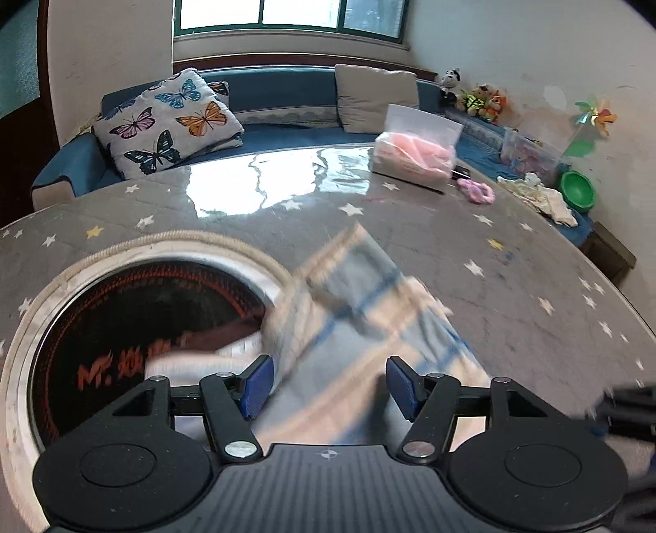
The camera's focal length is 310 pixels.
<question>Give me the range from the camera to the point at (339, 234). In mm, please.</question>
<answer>approximately 311mm</answer>
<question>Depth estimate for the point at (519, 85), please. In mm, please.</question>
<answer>approximately 1372mm</answer>
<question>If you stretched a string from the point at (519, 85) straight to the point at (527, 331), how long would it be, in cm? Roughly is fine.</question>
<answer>approximately 207cm</answer>
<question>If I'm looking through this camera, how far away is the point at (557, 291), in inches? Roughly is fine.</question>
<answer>approximately 11in</answer>
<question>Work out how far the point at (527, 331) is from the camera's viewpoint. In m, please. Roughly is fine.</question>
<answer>approximately 0.24m</answer>
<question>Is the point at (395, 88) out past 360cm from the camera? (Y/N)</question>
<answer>N</answer>
